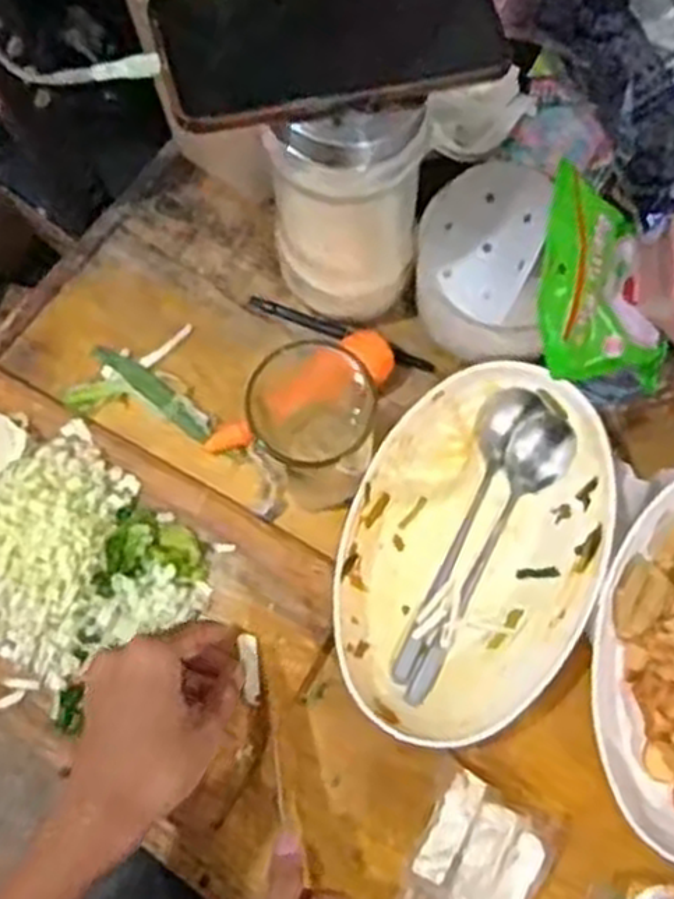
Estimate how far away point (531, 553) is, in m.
0.606
